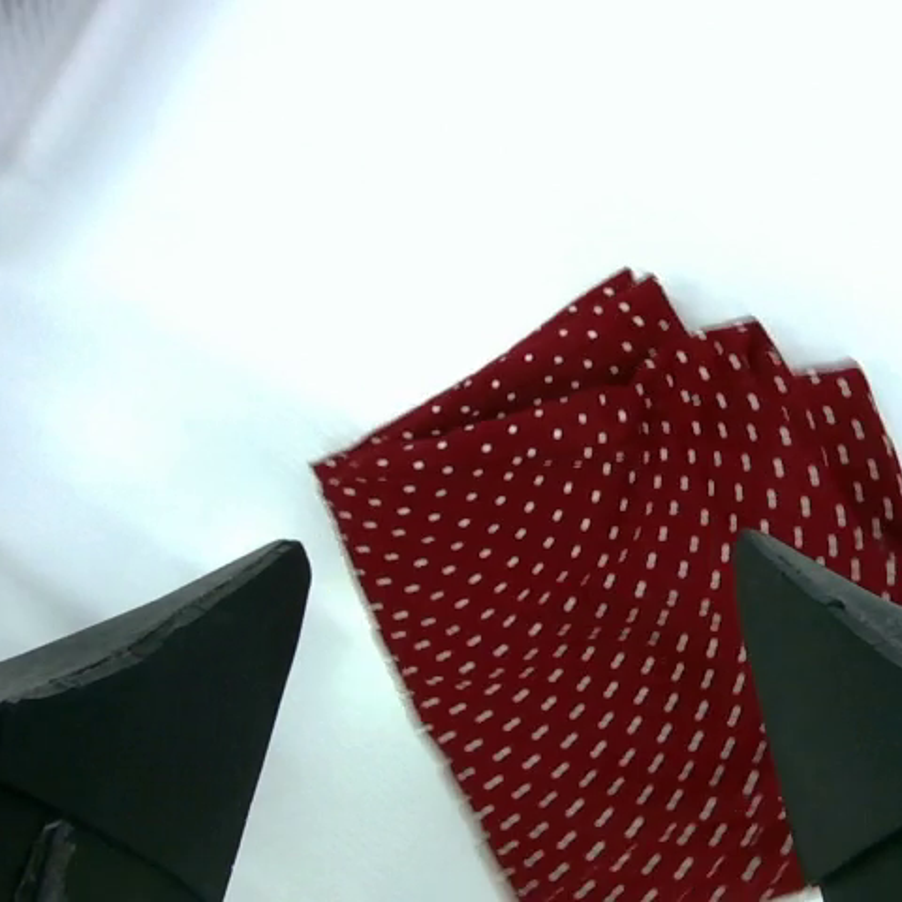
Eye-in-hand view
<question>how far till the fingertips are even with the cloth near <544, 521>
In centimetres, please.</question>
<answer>9.7 centimetres</answer>
